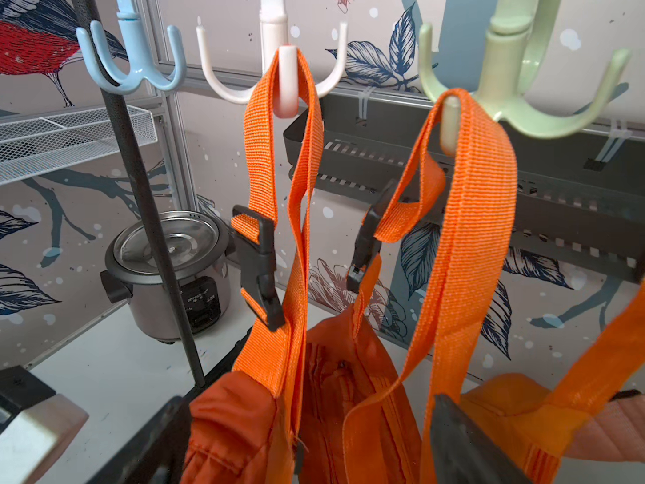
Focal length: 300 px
Sideways, where's the light-blue hook @ (144,70) compared to the fingertips? No need to be exact. Say it as you would aloud.
Twelve centimetres left.
In gripper coordinates, how is the white hook @ (272,13) offset from the fingertips? No need to be exact. Say it as you would aloud.
Two centimetres left / twelve centimetres up / twelve centimetres forward.
how much distance between gripper fingers and the coarse woven strap @ (482,196)
No need to be exact. Say it as you would aloud.
Ten centimetres.
Along the approach direction, how far is the light-blue hook @ (144,70) past the fingertips? No need to be exact. Say it as you would aloud.
Nineteen centimetres.
